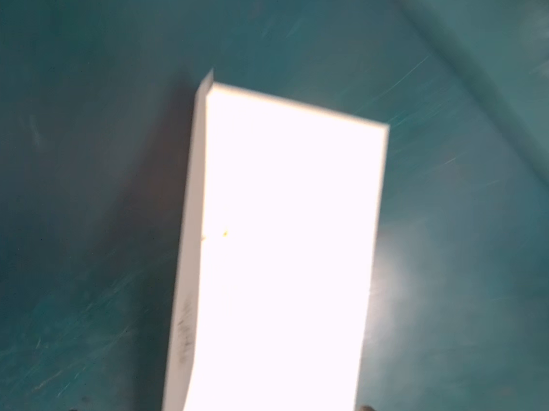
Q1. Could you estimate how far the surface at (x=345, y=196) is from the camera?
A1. I'd estimate 7.7 in.

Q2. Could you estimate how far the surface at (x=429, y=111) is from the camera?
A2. I'd estimate 8.7 in.

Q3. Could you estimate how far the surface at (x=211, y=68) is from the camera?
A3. I'd estimate 6.6 in.

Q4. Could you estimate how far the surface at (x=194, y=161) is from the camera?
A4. I'd estimate 6.4 in.

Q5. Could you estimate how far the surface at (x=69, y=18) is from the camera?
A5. I'd estimate 5.5 in.

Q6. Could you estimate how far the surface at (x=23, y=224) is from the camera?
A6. I'd estimate 5.1 in.

